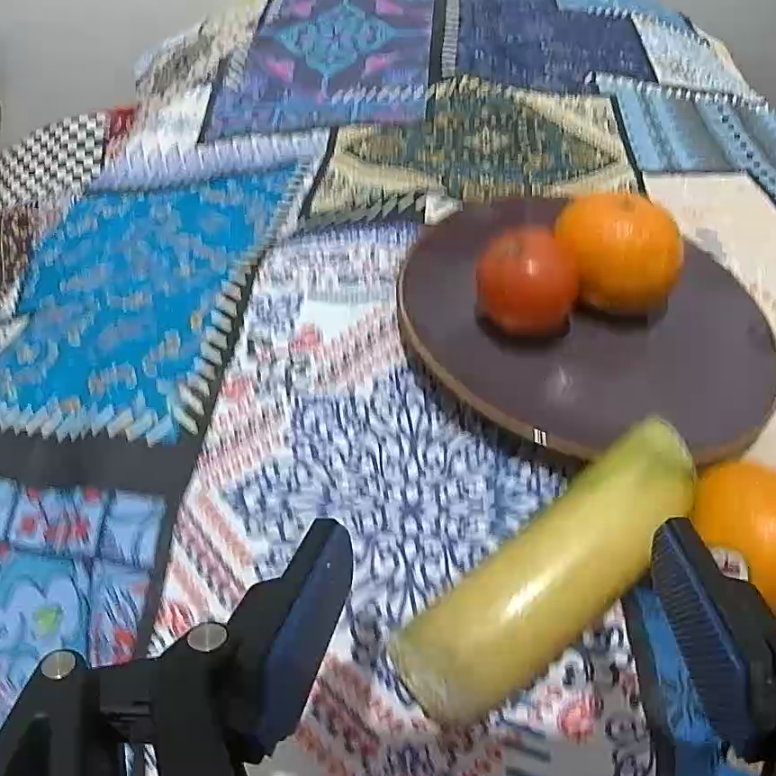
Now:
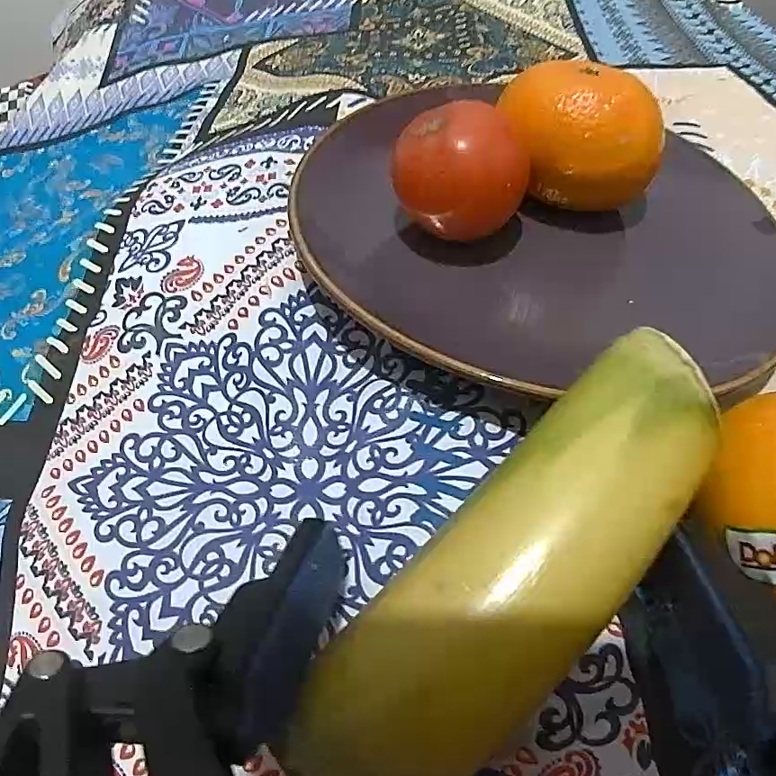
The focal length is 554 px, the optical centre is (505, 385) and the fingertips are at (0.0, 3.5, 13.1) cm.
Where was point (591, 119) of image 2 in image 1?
[627, 246]
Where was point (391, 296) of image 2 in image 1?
[475, 374]
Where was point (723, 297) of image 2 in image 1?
[718, 388]
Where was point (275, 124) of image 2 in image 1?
[374, 218]
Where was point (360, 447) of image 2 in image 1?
[449, 482]
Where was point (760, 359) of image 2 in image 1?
[739, 436]
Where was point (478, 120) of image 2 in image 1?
[543, 247]
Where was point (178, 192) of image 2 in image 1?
[296, 267]
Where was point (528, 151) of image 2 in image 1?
[579, 270]
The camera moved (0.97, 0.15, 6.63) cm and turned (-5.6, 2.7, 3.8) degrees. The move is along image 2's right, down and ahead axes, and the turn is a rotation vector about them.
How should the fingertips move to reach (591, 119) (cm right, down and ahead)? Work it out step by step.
Same point in image 1: (627, 246)
Lens distortion: too large to triangulate
Estimated depth ≈ 17.7 cm
Right of the camera ≈ 3.0 cm
Down from the camera ≈ -9.3 cm
From the fingertips = (right, down, depth) - fingertips = (3.0, -9.3, 17.7) - (0.0, 3.5, 13.1) = (3.0, -12.8, 4.6) cm
If I closed now, would that point be between the fingertips? no
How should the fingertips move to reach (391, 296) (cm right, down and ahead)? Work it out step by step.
Same point in image 1: (475, 374)
Lens distortion: small
With the camera's turn undone = (475, 374) rotated by (5.6, -2.7, -3.8) degrees = (446, 322)
Shift in x = 446 - 391 = 55 px
Pixels from centre = 446 - 505 = -59 px
Depth = (focal length · move right - pixels from centre · move ahead) / shift = (554 · 0.97 - (-59) · 6.63) / 55 = (537.38 - (-391.17)) / 55 = 928.55 / 55 = 16.9 cm
Right of the camera = (x - centre x) · depth / focal length = (391 - 505) · 16.9 / 554 = -3.5 cm
Down from the camera = (y - centre y) · depth / focal length = (296 - 385) · 16.9 / 554 = -2.7 cm
From the fingertips = (right, down, depth) - fingertips = (-3.5, -2.7, 16.9) - (0.0, 3.5, 13.1) = (-3.5, -6.2, 3.8) cm
If I closed now, would that point be between the fingertips? no
